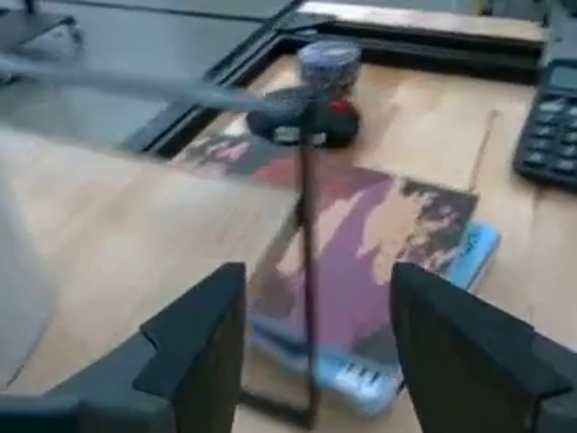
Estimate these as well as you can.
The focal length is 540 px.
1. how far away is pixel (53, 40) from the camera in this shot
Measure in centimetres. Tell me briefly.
Depth: 272.2 cm.
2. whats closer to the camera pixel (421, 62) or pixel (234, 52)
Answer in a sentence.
Pixel (421, 62) is closer.
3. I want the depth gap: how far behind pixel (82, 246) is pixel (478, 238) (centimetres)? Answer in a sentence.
Depth difference is 17.4 cm.
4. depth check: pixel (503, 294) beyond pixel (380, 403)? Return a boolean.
True
